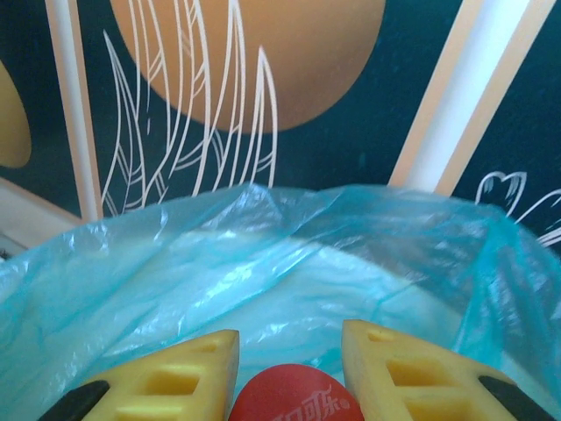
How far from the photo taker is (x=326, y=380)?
0.205 feet

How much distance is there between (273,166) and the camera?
0.968 feet

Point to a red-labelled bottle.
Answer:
[289,399]

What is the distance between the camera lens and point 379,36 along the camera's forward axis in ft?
0.714

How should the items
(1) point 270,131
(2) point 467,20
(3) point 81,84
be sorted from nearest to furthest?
(2) point 467,20
(1) point 270,131
(3) point 81,84

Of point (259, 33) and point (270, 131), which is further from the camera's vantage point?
point (270, 131)

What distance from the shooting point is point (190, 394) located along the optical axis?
0.064 m

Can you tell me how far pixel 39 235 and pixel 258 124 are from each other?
17.67 inches

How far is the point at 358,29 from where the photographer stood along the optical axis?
0.221m

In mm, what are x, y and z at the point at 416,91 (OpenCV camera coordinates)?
(88, -79, 223)

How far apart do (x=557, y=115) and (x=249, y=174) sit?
219 mm

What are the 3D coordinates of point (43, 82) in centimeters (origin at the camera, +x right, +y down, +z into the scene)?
(-25.7, -14.2, 37.1)

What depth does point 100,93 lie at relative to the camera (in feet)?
1.126

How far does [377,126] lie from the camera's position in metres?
0.243

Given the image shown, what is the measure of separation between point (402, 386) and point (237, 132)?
26.1 centimetres

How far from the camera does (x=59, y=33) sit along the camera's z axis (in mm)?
331

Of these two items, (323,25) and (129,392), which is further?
(323,25)

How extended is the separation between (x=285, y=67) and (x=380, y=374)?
0.233m
